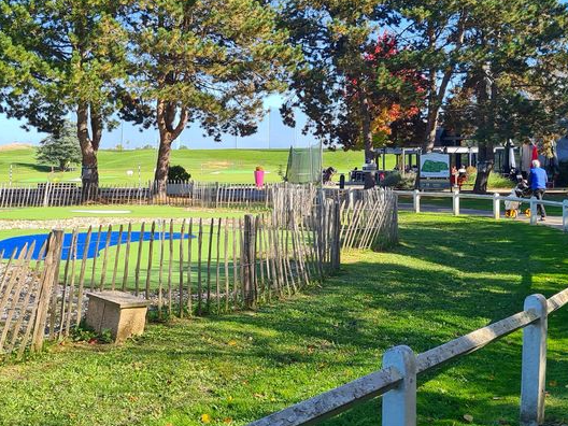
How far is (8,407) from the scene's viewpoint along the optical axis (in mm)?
7004

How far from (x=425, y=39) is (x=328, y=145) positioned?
14.8 metres

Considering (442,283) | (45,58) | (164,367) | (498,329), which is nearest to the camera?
(498,329)

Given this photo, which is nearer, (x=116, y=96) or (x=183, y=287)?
(x=183, y=287)

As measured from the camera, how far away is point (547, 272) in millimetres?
14799

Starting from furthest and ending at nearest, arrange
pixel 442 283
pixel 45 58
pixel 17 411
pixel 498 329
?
pixel 45 58, pixel 442 283, pixel 17 411, pixel 498 329

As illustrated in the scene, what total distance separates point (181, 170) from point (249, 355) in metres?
39.5

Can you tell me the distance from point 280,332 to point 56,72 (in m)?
28.3

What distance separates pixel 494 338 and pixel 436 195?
80.5 feet

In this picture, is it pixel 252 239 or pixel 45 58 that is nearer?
pixel 252 239

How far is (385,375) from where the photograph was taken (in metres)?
4.37

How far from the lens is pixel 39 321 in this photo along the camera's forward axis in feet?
28.3

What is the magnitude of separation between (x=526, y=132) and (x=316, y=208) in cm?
2861

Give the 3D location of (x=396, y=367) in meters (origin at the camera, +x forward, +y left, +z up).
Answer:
(4.45, -0.57, -0.78)

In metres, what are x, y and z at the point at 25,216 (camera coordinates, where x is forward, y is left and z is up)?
(29.07, 8.69, -0.10)

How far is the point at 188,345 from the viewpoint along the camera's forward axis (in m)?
9.13

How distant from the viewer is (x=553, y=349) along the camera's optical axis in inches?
370

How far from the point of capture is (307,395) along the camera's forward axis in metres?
7.33

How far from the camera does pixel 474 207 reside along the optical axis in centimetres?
3615

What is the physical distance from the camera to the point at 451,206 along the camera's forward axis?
37.2 m

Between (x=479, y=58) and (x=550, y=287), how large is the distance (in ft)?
95.8

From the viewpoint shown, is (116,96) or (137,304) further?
(116,96)

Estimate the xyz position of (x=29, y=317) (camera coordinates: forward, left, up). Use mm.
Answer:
(8681, 2526, -1030)
